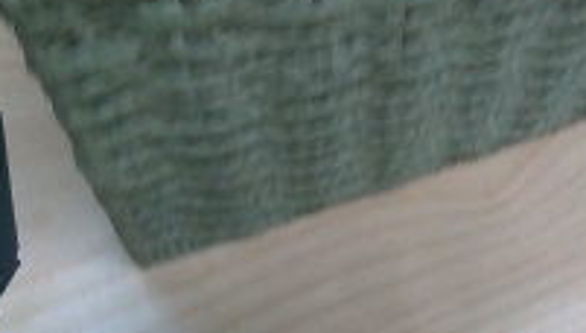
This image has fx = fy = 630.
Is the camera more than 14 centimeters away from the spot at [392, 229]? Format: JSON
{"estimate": true}
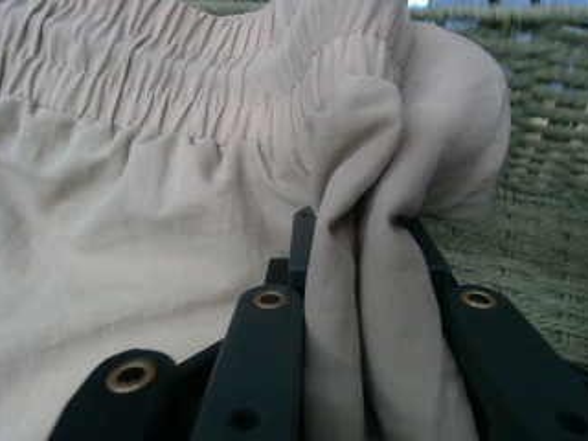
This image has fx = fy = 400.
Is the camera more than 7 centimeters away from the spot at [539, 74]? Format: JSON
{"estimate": true}
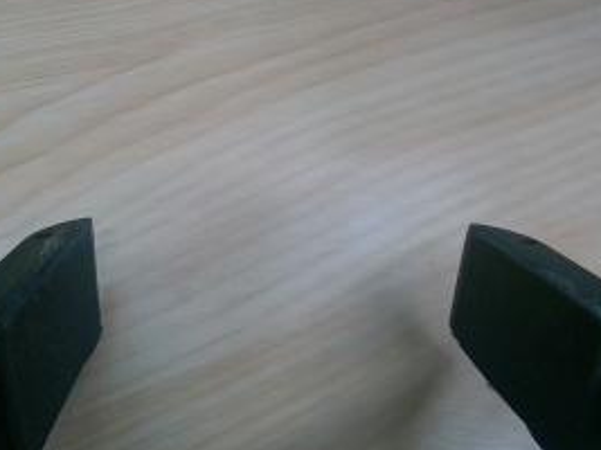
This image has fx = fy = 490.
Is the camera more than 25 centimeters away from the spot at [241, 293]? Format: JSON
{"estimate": false}
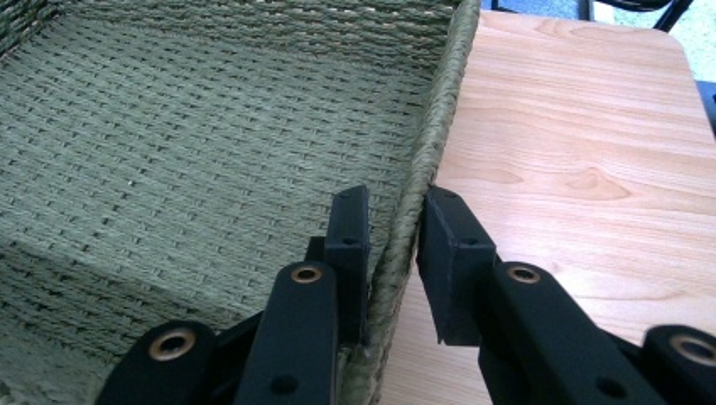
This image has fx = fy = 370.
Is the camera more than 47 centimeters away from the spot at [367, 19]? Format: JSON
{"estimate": false}
